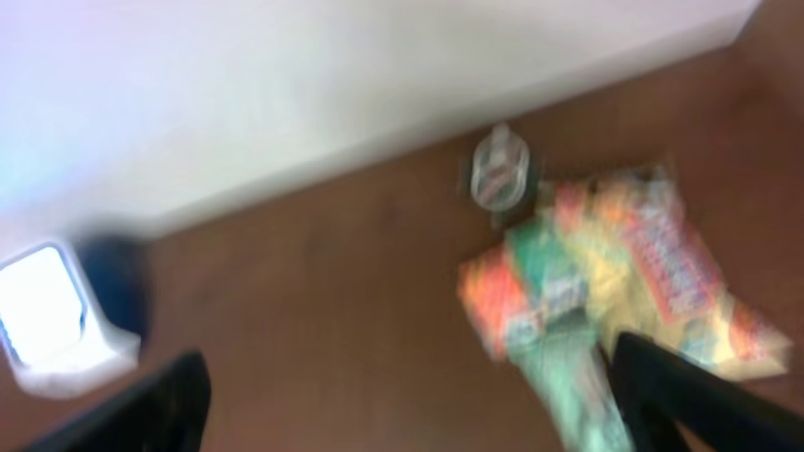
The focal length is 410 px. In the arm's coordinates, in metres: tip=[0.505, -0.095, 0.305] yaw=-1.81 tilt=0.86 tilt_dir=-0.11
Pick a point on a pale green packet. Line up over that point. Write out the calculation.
Pale green packet: pixel (557, 362)
Spot straight below the gripper: (448, 398)
Error right in the picture ~ 0.094 m
Error up in the picture ~ 0.028 m
Picture right, in the arm's axes = (cos(yaw), sin(yaw)) = (cos(-1.81), sin(-1.81)) = (-0.237, -0.972)
Picture up, in the arm's axes = (-sin(yaw), cos(yaw)) = (0.972, -0.237)
Move = error right * picture right + error up * picture up = 0.094 * (-0.237, -0.972) + 0.028 * (0.972, -0.237) = (0.005, -0.098) m
New position = tip + move = (0.505, -0.095) + (0.005, -0.098) = (0.510, -0.193) m
Length of the move = sqrt(0.005**2 + (-0.098)**2) = 0.098 m
Lined up before the move (within 0.02 m)? 0.098 >= 0.02, so no
